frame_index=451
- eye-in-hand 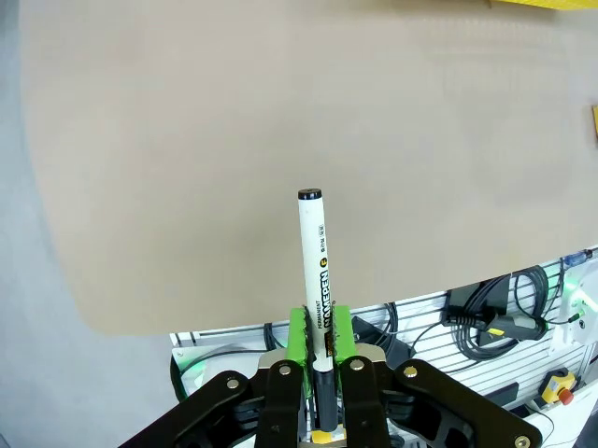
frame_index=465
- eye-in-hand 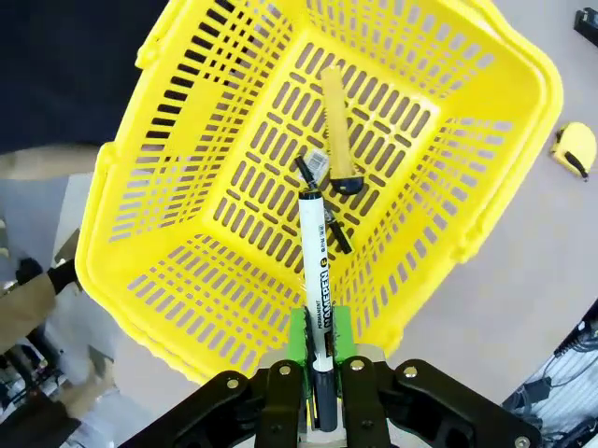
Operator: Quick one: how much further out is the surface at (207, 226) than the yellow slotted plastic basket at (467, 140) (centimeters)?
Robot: roughly 18.1 centimetres
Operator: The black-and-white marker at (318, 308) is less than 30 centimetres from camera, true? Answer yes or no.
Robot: yes
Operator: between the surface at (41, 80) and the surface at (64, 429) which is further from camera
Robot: the surface at (64, 429)
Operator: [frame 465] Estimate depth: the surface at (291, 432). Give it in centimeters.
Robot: roughly 7.7 centimetres
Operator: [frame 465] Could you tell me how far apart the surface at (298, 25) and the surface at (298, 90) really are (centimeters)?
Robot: roughly 7.5 centimetres
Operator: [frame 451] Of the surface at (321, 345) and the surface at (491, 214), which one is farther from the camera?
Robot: the surface at (491, 214)
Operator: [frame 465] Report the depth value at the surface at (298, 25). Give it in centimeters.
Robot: roughly 32.3 centimetres
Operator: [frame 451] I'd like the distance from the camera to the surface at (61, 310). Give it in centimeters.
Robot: roughly 124.8 centimetres
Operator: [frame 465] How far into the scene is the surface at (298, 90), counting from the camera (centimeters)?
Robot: roughly 36.5 centimetres
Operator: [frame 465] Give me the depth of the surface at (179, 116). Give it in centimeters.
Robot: roughly 26.8 centimetres
